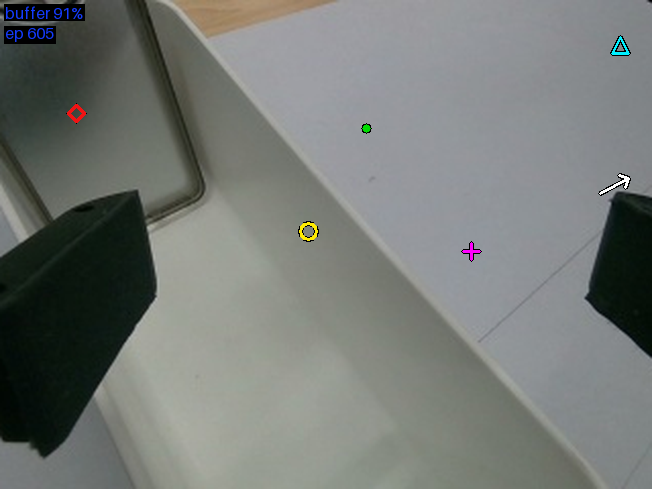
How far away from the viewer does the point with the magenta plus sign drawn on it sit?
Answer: Its depth is about 269 mm.
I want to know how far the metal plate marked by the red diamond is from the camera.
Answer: Its depth is about 208 mm.
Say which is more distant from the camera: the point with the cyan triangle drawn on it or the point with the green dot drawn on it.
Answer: The point with the cyan triangle drawn on it.
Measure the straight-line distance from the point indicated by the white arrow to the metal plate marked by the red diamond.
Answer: I get 367 mm.
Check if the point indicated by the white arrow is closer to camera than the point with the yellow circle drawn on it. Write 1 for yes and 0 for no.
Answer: 0
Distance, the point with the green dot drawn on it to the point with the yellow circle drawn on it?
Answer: Just about 155 mm.
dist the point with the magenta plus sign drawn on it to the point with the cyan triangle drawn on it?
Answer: About 336 mm.
